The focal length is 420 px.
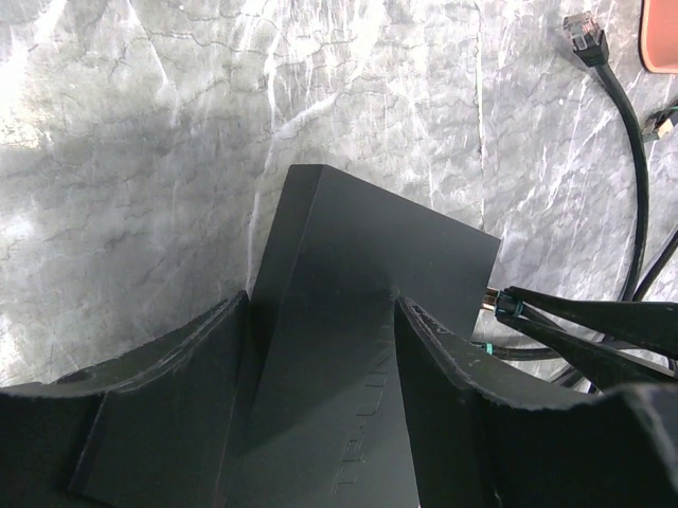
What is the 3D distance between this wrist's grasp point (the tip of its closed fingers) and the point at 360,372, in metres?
0.030

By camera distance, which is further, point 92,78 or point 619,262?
point 619,262

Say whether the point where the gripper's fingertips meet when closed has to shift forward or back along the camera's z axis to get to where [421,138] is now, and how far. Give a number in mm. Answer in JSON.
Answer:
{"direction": "forward", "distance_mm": 36}

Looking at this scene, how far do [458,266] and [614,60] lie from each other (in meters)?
0.195

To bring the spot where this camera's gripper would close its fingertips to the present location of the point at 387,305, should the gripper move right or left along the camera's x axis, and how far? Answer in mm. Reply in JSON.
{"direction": "right", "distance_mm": 25}

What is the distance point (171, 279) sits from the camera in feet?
0.457

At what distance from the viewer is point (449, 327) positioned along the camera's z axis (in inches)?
7.03

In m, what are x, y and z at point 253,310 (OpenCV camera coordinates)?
(-0.030, 0.019, 0.149)

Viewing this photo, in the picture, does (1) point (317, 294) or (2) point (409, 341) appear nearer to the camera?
(2) point (409, 341)

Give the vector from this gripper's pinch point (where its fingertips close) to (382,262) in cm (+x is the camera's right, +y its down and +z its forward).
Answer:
(2.2, -1.5, 0.2)

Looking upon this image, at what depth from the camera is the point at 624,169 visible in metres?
0.287

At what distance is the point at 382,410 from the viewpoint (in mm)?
166

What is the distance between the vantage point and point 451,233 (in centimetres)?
16.8

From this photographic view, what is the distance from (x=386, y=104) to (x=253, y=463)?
145 millimetres

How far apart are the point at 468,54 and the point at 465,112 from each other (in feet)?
0.086

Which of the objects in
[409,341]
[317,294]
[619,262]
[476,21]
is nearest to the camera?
[409,341]

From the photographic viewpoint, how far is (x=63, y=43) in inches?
4.46

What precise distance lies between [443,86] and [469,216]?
0.212 feet

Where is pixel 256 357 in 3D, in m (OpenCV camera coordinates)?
(-0.027, 0.033, 0.137)

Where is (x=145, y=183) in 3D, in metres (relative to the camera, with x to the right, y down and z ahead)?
(-0.061, -0.023, 0.130)

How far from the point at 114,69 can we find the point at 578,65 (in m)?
0.243

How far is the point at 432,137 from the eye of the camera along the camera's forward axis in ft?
0.620

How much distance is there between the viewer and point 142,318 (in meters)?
0.137

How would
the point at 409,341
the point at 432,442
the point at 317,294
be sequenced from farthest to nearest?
the point at 317,294, the point at 409,341, the point at 432,442

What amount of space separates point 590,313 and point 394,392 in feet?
0.289

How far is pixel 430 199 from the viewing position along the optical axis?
195 millimetres
